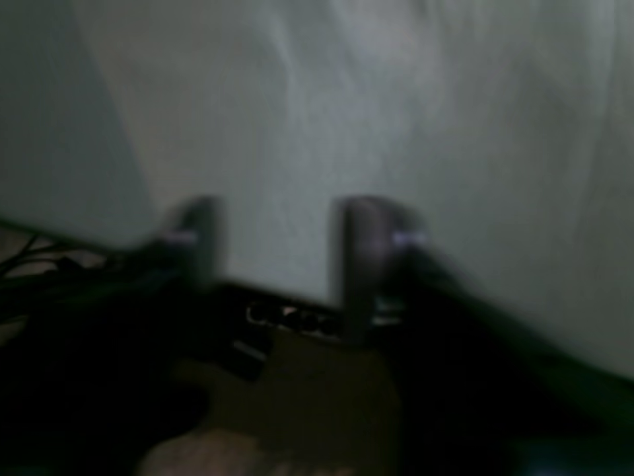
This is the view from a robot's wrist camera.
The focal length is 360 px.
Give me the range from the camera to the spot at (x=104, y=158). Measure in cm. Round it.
Around 17 cm.
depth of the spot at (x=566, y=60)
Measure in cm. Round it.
Depth: 17 cm.
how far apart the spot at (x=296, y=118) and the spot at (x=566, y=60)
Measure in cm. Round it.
Approximately 12 cm.
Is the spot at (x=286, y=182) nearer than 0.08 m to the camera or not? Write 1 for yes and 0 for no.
0
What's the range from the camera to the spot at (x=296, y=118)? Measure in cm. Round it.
17 cm or so.
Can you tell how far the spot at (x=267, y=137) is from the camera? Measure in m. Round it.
0.17 m or so.
